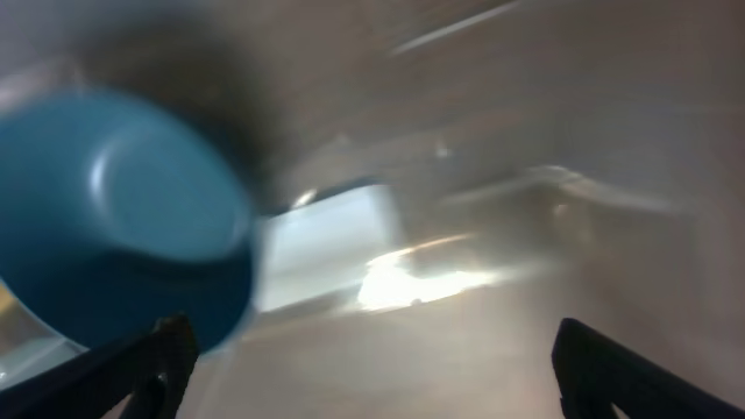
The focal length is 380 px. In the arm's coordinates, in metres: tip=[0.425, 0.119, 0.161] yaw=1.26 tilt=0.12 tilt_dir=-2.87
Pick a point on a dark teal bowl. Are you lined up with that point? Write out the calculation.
Dark teal bowl: at (128, 217)
Going straight down, the gripper lands at: (387, 177)
Gap right in the image ≈ -0.184 m
Gap up in the image ≈ -0.029 m
Image right, in the arm's axes = (cos(yaw), sin(yaw)) = (cos(1.26), sin(1.26)) = (0.306, 0.952)
Image up, in the arm's axes = (-sin(yaw), cos(yaw)) = (-0.952, 0.306)
Move = gap right · image right + gap up · image up = -0.184 · (0.306, 0.952) + (-0.029) · (-0.952, 0.306) = (-0.029, -0.184) m
Target = tip + move = (0.425, 0.119) + (-0.029, -0.184) = (0.396, -0.065) m
Length of the move = √((-0.029)² + (-0.184)²) = 0.186 m
Lined up (within 0.02 m)? 0.186 ≥ 0.02, so no
